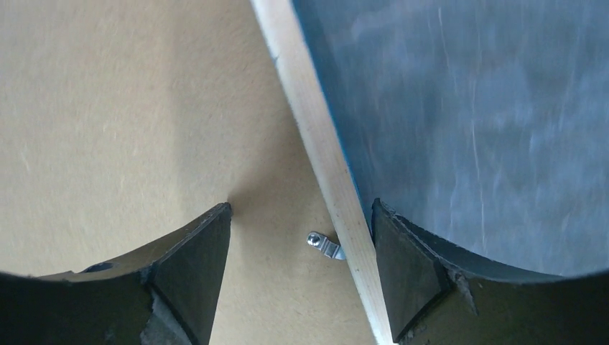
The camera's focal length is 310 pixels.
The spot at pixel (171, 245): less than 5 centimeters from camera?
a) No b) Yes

a

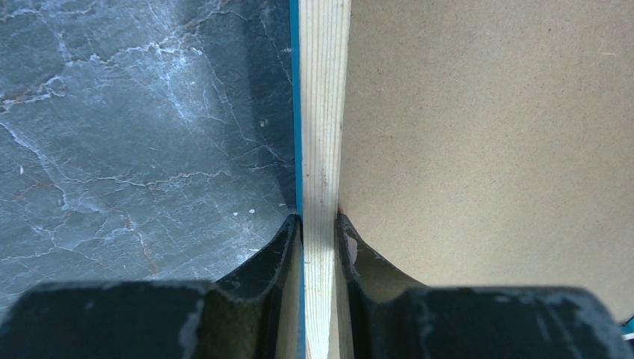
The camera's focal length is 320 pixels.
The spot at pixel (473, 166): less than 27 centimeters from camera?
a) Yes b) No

a

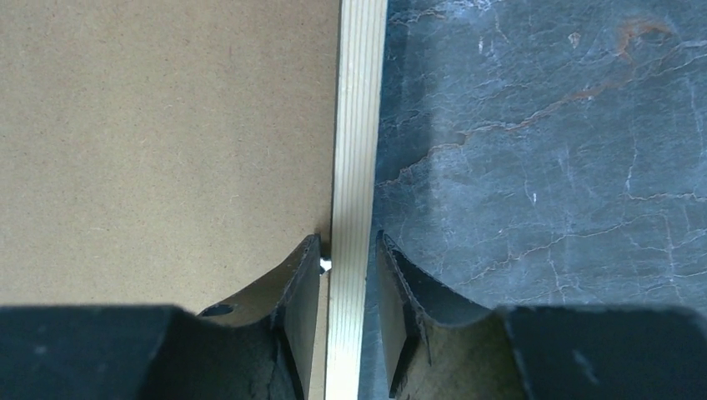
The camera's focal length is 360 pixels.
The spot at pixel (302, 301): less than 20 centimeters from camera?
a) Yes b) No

a

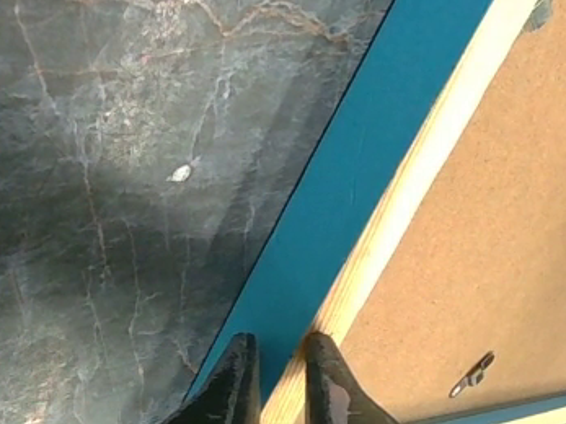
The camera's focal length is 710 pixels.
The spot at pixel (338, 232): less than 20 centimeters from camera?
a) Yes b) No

a

